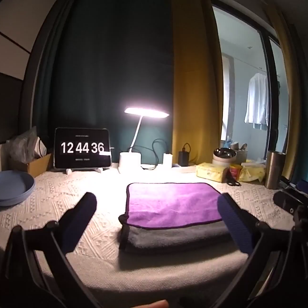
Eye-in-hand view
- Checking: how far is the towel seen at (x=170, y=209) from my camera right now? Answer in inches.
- 13.3 in
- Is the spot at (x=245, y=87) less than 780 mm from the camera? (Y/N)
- N
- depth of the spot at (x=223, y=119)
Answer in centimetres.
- 233.3 cm
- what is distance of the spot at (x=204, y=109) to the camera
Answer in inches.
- 25.3 in
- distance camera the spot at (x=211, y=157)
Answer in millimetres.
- 729 mm
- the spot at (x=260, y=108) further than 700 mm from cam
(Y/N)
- Y
